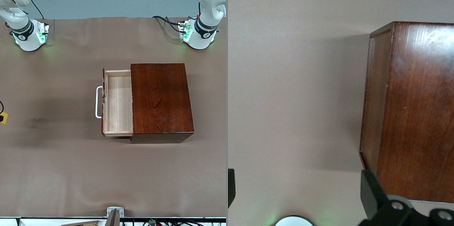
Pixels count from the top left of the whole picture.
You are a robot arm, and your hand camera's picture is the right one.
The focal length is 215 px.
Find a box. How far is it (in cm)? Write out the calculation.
Location: (430, 109)
Edge pixels: (423, 23), (423, 199)
Apparent size = 199 - 23 = 176 px
True size ≈ 33.9 cm
Depth = focal length · true size / apparent size = 215 · 33.9 / 176 = 41.4 cm
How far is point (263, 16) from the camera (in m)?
0.586
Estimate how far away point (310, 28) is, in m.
0.584
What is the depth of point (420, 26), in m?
0.365
